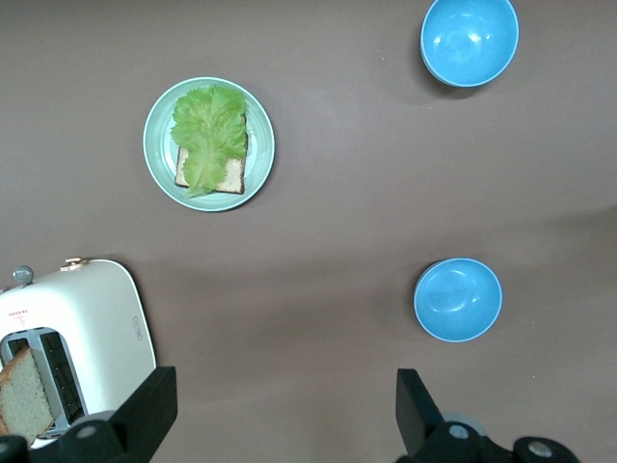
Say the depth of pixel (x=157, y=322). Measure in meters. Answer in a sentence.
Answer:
In camera coordinates, pixel (x=157, y=322) has a depth of 0.627 meters.
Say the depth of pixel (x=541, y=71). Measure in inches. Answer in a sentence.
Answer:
The camera is separated from pixel (x=541, y=71) by 22.1 inches.
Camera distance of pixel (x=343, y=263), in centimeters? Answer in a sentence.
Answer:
The z-distance from the camera to pixel (x=343, y=263) is 60.9 centimeters.
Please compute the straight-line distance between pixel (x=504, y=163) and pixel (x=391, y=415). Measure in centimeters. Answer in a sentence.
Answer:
Between pixel (x=504, y=163) and pixel (x=391, y=415), the distance is 46.2 centimeters.
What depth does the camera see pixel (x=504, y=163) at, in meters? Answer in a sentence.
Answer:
Relative to the camera, pixel (x=504, y=163) sits at a depth of 0.583 meters.
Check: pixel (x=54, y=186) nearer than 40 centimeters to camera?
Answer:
No.
